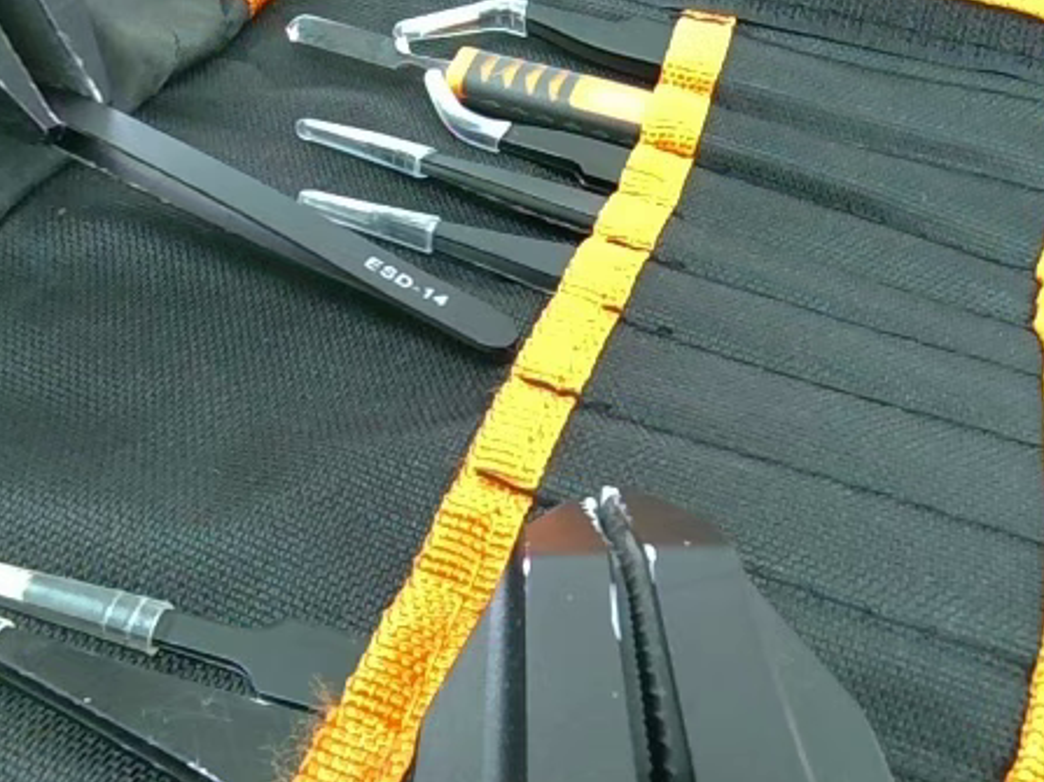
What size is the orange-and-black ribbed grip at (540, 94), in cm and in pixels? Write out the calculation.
Real size ≈ 3.7 cm
Opposite edges: (446, 73), (640, 118)
Apparent size = sqrt((640 - 446)^2 + (118 - 73)^2) = 199 px
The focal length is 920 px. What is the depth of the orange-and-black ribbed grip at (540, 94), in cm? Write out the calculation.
Depth = focal length * real size / apparent size = 920 * 3.7 / 199 = 17.1 cm
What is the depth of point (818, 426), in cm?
11.9
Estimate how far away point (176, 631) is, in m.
0.101
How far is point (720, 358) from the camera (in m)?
0.129
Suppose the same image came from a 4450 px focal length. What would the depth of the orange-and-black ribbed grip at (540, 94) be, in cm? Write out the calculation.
Depth = focal length * real size / apparent size = 4450 * 3.7 / 199 = 82.7 cm
